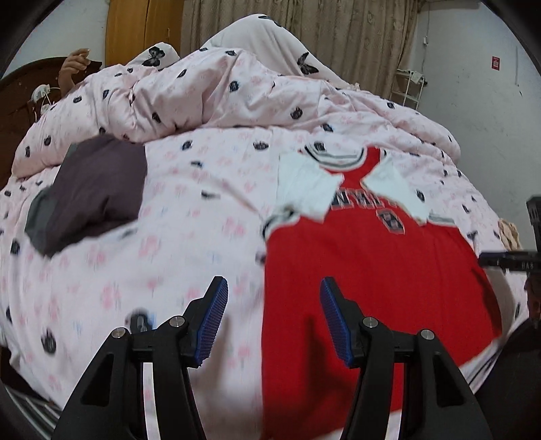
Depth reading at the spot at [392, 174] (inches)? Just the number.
13.7

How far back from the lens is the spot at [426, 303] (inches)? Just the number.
6.4

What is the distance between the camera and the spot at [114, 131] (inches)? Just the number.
14.6

